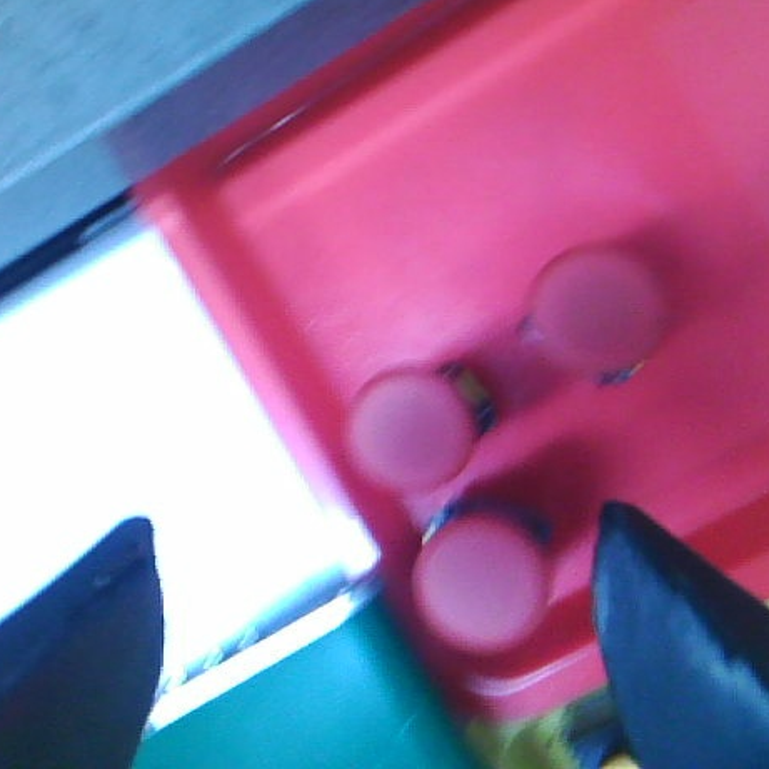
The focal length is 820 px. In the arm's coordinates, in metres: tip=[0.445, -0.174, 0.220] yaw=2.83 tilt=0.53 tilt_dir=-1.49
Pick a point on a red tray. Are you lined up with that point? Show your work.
Red tray: pixel (701, 119)
Where the gripper would land: (483, 513)
Offset right in the picture ≈ 0.077 m
Offset up in the picture ≈ 0.136 m
Picture right, in the arm's axes = (cos(yaw), sin(yaw)) = (cos(2.83), sin(2.83)) = (-0.952, 0.307)
Picture up, in the arm's axes = (-sin(yaw), cos(yaw)) = (-0.307, -0.952)
Move = offset right · picture right + offset up · picture up = 0.077 · (-0.952, 0.307) + 0.136 · (-0.307, -0.952) = (-0.115, -0.106) m
New position = tip + move = (0.445, -0.174) + (-0.115, -0.106) = (0.330, -0.280) m
Distance to move = √((-0.115)² + (-0.106)²) = 0.156 m
Lined up (within 0.02 m)? 0.156 ≥ 0.02, so no
